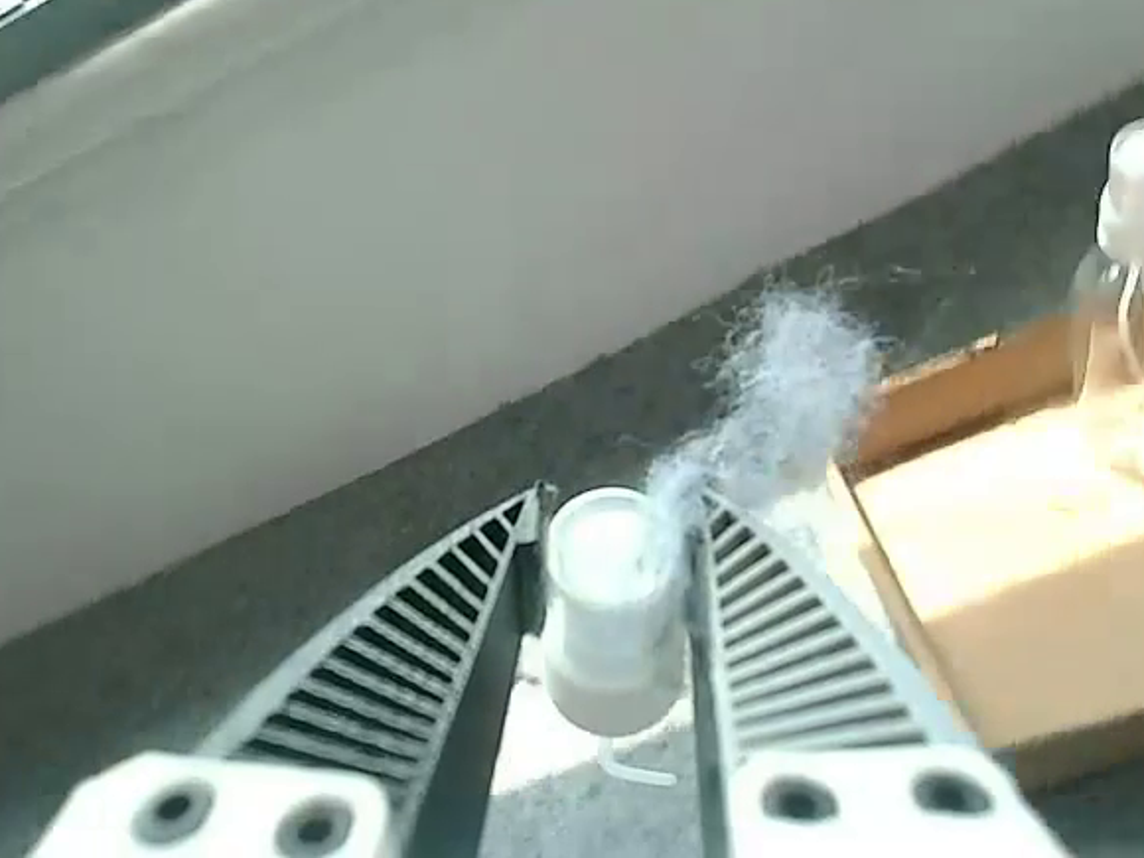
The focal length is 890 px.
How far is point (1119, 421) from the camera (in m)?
0.363
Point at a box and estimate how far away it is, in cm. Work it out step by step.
Location: (1036, 582)
Endpoints: (935, 362), (1139, 754)
Apparent span = sqrt((1139 - 935)^2 + (754 - 362)^2) = 442 px
Actual span: about 16.2 cm
Distance from the camera = focal length * actual span / apparent span = 890 * 16.2 / 442 = 32.6 cm
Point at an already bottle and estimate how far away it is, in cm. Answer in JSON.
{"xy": [1137, 285], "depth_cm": 30.0}
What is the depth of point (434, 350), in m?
0.501
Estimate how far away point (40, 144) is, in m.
0.364
